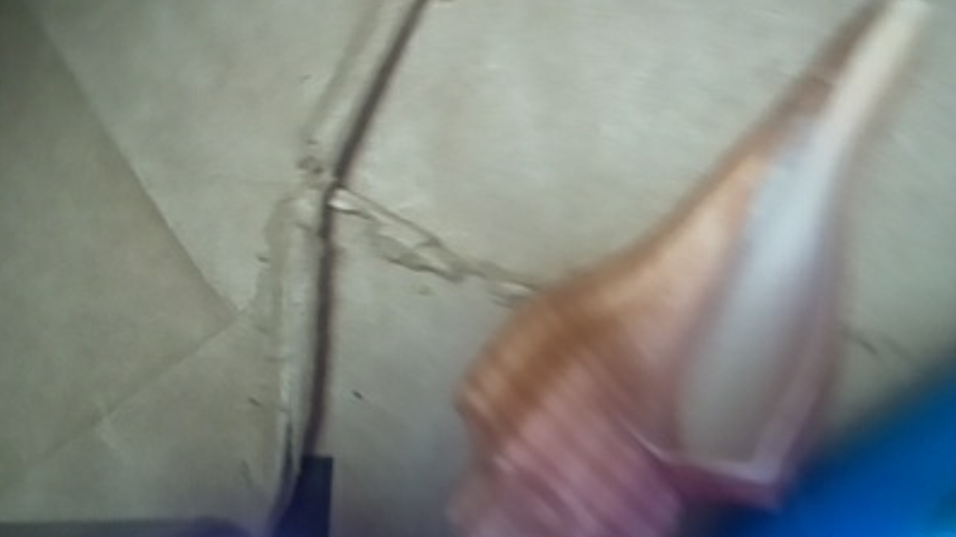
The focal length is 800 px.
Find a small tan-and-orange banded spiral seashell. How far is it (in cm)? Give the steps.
Position in the image: (665, 379)
Endpoints: (631, 245), (805, 445)
Apparent size = √((805 − 631)² + (445 − 245)²) = 265 px
Actual size ≈ 3.1 cm
Depth = focal length × actual size / apparent size = 800 × 3.1 / 265 = 9.4 cm
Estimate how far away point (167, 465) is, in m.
0.10
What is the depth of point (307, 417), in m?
0.10
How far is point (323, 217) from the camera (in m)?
0.10
